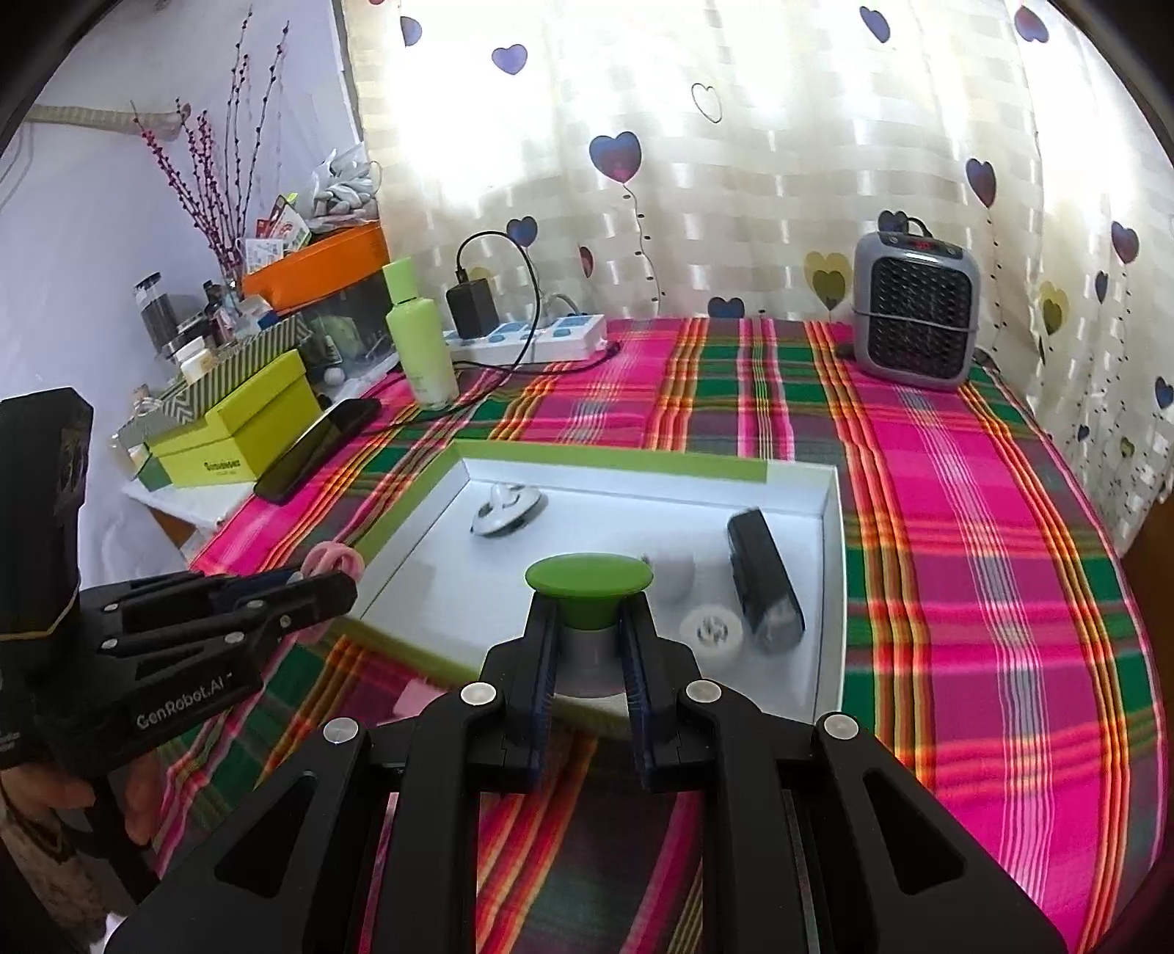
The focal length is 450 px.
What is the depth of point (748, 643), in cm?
18.0
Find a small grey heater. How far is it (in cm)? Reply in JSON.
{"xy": [919, 286], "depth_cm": 25.7}
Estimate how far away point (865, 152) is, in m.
0.319
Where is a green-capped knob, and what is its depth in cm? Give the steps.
Position in the image: (588, 584)
Endpoints: (538, 592), (640, 592)
Span in the image = 640 - 538 = 102 px
True span ≈ 2.6 cm
Distance from the camera = focal length · true span / span in the image = 450 · 2.6 / 102 = 11.5 cm
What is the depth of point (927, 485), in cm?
22.5
